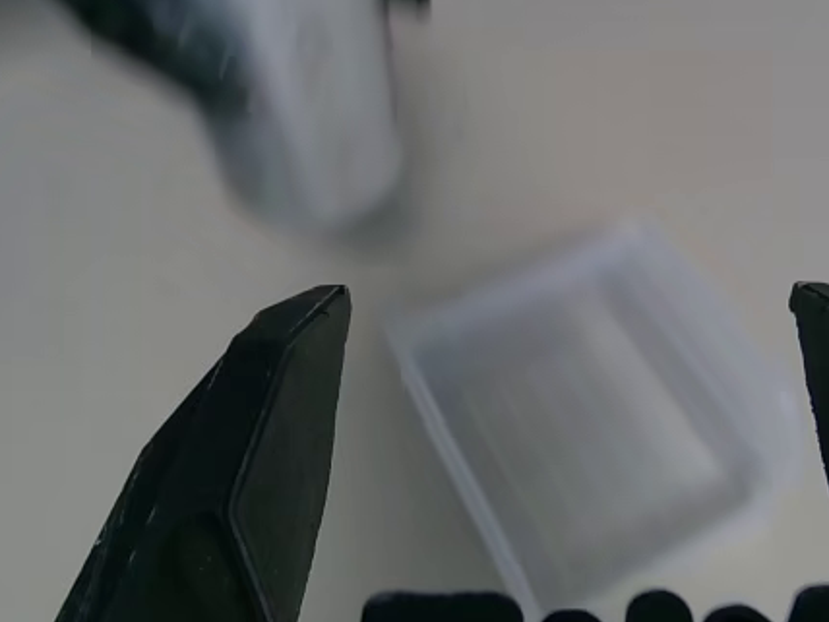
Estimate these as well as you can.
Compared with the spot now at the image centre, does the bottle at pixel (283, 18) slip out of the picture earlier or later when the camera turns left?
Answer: later
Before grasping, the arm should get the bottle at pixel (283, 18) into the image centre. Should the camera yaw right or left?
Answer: left
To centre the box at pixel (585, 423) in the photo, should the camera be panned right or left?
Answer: right
